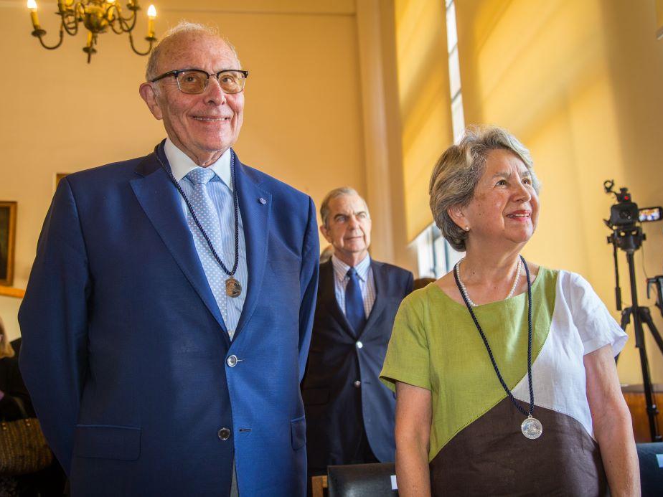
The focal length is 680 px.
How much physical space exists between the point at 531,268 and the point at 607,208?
202 cm

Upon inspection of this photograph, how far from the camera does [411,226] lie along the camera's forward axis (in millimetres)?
7781

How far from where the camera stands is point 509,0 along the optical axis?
4988 mm

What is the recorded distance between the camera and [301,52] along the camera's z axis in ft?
31.7

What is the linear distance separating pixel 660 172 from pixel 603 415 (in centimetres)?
205

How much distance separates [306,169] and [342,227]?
5.99 metres

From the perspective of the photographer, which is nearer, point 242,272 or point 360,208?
point 242,272

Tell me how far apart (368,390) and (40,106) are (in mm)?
7704

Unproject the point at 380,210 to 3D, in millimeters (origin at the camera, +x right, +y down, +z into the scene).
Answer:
(645, -499, 8893)

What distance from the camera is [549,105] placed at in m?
4.43

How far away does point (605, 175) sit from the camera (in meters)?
3.75

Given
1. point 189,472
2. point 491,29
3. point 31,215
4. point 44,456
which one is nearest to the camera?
point 189,472

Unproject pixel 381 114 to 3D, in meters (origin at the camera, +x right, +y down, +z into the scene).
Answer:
(0.68, -1.83, 9.25)

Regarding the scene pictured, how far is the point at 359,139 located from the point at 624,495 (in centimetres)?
820

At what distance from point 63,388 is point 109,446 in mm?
191

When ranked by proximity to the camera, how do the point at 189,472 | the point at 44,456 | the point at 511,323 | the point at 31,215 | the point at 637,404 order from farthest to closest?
the point at 31,215
the point at 44,456
the point at 637,404
the point at 511,323
the point at 189,472

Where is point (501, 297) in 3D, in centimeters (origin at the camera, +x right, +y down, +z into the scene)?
(47, 14, 187)

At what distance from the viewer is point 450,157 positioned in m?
2.02

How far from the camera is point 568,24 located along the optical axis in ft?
13.6

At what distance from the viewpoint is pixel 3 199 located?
28.9 ft

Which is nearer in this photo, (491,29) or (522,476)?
(522,476)

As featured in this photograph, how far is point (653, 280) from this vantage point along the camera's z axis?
305 cm

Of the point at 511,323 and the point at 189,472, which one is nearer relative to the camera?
the point at 189,472
